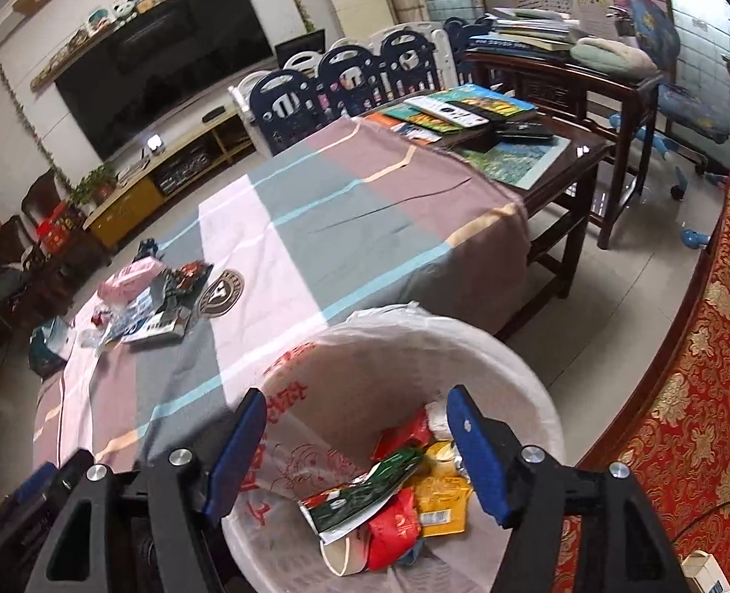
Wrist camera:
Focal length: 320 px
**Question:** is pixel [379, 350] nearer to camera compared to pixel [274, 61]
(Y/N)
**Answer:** Y

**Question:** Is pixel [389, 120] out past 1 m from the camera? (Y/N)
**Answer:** N

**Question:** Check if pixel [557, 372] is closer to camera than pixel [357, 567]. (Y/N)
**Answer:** N

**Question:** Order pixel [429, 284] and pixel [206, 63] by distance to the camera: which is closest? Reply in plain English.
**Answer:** In the comparison between pixel [429, 284] and pixel [206, 63], the closer to the camera is pixel [429, 284].

